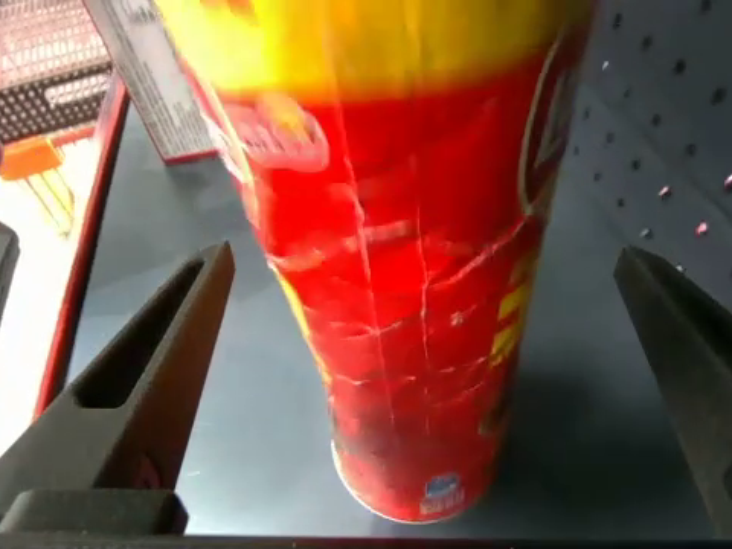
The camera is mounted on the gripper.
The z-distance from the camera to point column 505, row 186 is 6.7 centimetres.
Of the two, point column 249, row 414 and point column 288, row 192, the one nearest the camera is point column 288, row 192.
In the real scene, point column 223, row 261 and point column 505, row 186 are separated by 7.1 centimetres, point to point.
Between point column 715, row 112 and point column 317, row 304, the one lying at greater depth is point column 715, row 112.
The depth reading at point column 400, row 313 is 8.3 centimetres.
